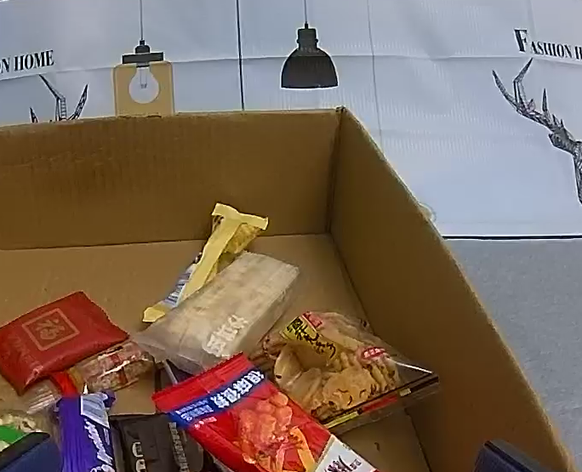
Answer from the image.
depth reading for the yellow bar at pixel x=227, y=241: 42.6 cm
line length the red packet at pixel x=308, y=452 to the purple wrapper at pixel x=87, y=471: 10.1 cm
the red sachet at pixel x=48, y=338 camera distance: 36.7 cm
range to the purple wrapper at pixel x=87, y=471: 25.7 cm
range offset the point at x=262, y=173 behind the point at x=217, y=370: 15.9 cm
